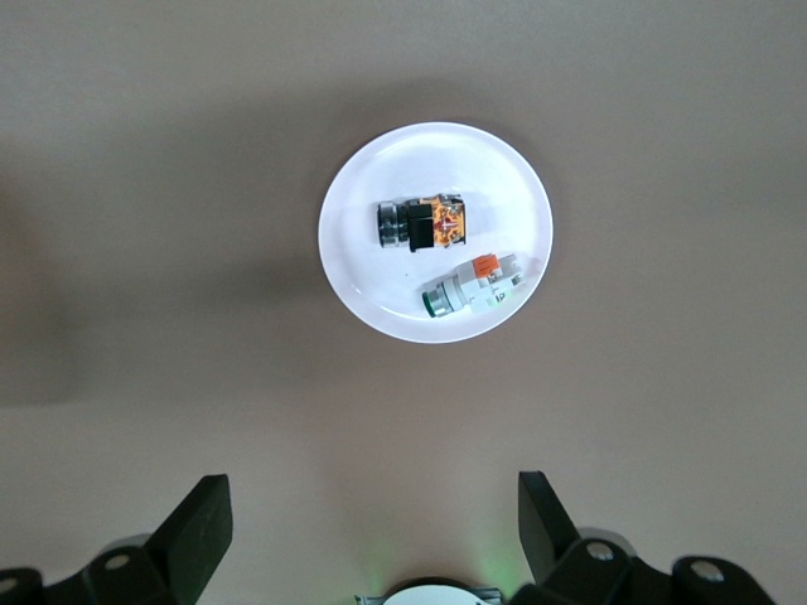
Which way, and how far, should the hand shift sideways to be centered on the orange switch at <423, 223>?
right 0.025 m
In the wrist camera image, does the gripper need to move up or down to point straight at the orange switch at <423, 223>?
up
What is the forward (approach-axis) distance from the jaw tips to the orange switch at <423, 223>?
0.214 m
